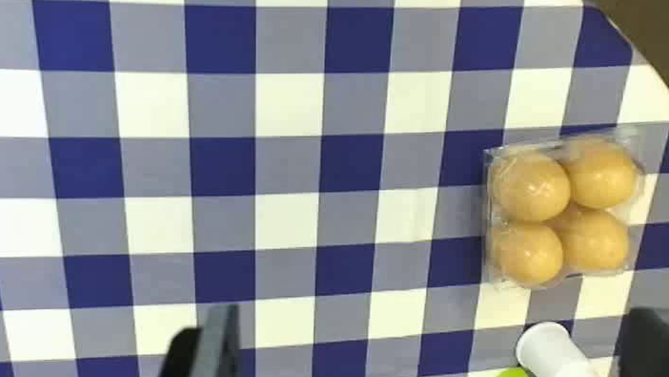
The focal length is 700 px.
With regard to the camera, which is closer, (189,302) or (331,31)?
(331,31)

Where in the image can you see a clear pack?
(561, 211)

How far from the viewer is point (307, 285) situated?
515mm

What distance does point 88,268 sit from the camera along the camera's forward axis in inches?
18.60

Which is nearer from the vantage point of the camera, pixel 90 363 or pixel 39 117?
pixel 39 117

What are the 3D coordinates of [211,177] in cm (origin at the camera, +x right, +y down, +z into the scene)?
(-8.4, -0.7, 47.2)

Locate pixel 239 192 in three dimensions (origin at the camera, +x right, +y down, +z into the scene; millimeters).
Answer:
(-66, 3, 480)

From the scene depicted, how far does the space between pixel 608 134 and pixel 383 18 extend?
7.43 inches

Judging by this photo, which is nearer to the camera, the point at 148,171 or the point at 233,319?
the point at 233,319

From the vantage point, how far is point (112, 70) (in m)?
0.434

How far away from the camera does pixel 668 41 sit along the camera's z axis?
1.426 metres

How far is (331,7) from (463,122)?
0.124 metres

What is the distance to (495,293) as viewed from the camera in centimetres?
55.7

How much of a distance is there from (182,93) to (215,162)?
2.00 inches

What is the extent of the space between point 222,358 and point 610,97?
1.502 ft

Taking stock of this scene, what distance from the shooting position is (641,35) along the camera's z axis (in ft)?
4.622

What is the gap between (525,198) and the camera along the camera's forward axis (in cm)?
46.7

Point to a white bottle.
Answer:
(559, 366)

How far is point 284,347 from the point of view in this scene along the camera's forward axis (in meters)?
0.529
